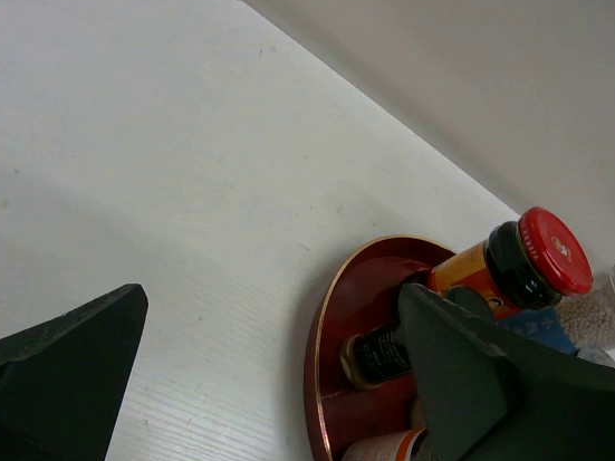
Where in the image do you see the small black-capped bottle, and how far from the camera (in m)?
(382, 355), 0.287 m

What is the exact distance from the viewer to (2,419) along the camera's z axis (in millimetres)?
72

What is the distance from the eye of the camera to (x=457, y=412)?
0.333 feet

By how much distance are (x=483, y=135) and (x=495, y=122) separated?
0.076 feet

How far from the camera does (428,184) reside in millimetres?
528

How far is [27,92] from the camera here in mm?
278

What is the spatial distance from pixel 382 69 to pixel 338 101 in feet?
0.320

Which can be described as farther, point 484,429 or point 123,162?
point 123,162

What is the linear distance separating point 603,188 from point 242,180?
0.526m

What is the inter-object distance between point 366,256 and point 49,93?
269mm

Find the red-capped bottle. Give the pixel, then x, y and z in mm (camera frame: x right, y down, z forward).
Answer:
(544, 252), at (150, 14, 283)

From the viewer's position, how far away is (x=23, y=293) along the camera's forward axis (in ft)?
0.722

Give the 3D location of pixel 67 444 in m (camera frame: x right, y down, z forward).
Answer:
(-0.054, 0.049, 0.093)

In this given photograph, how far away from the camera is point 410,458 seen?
22.6 centimetres

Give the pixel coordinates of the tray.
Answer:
(320,375)

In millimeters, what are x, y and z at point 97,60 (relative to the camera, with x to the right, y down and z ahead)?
(-160, -129, 325)

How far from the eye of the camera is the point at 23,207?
0.792ft

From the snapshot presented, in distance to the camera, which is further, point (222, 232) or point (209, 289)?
point (222, 232)

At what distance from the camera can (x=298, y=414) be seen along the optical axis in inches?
11.00

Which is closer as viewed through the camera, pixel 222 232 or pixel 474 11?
pixel 222 232
